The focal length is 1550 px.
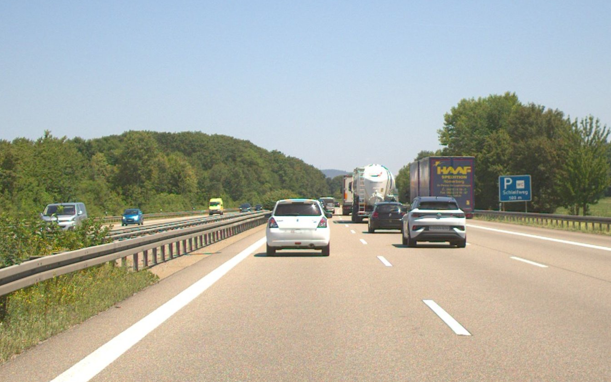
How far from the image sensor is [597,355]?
49.9 feet

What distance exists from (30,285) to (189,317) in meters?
2.73

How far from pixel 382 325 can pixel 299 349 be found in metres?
3.04

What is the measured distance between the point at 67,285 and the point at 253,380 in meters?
8.09

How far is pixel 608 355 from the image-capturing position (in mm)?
15182

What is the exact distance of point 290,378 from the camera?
43.2 ft

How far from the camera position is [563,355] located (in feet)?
50.1

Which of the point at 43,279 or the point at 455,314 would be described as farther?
the point at 455,314

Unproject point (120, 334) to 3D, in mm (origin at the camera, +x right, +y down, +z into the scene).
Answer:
(-2063, 1588, 17362)

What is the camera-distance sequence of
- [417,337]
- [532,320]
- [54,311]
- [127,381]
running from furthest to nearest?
[532,320] > [54,311] > [417,337] > [127,381]

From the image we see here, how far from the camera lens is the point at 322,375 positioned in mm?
13389

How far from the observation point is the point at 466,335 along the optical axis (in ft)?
56.4

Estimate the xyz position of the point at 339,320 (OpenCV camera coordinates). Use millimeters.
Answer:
(425, 1611, 19349)

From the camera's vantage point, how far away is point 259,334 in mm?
17468

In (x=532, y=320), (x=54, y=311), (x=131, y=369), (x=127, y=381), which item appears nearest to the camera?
(x=127, y=381)

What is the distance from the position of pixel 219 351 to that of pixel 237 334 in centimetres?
199

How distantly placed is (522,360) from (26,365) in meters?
4.62

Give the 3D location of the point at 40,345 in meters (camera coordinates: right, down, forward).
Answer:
(-2.67, 1.55, 15.67)

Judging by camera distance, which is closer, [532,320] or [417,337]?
[417,337]

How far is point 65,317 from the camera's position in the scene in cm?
1781

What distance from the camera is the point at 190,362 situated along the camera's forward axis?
1448 cm

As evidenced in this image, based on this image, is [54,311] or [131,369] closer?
[131,369]

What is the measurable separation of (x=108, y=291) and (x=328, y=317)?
3.37 m
